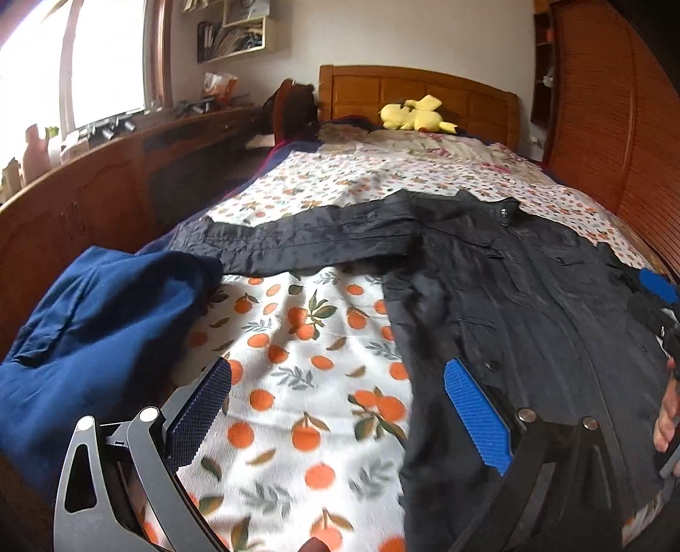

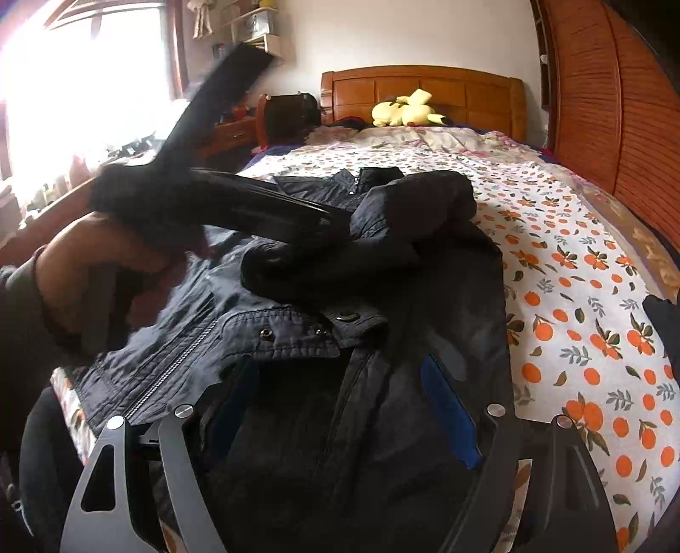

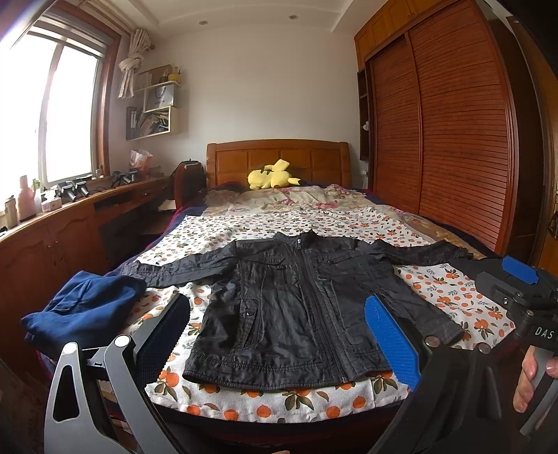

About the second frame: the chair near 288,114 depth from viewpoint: 132.6 cm
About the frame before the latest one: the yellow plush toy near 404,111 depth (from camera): 134.2 cm
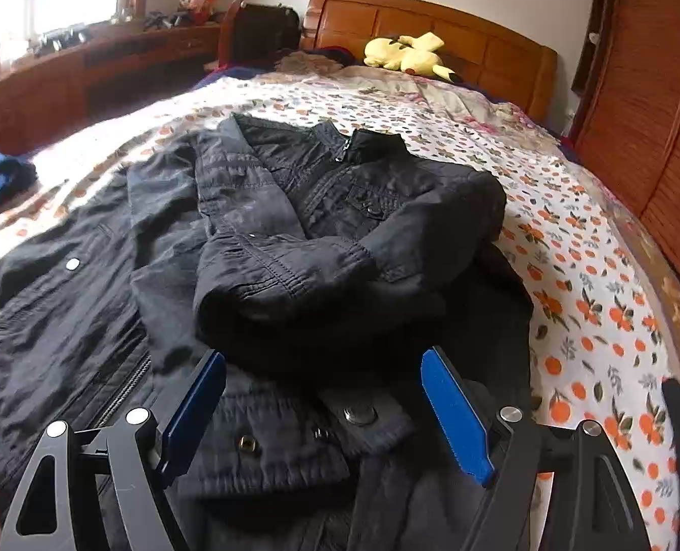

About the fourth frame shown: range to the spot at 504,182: 56.8 cm
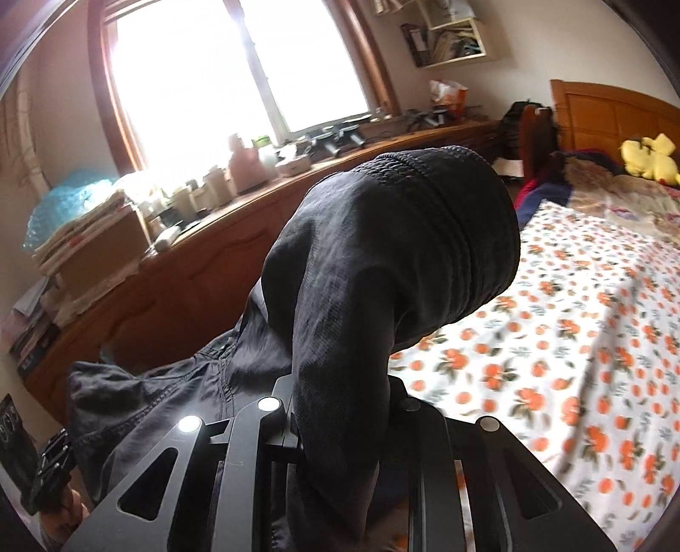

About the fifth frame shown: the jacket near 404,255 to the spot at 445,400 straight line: 32.0 cm
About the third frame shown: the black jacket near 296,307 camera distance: 46.9 cm
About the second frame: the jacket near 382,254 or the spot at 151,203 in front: The spot at 151,203
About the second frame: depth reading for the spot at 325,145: 127.8 cm
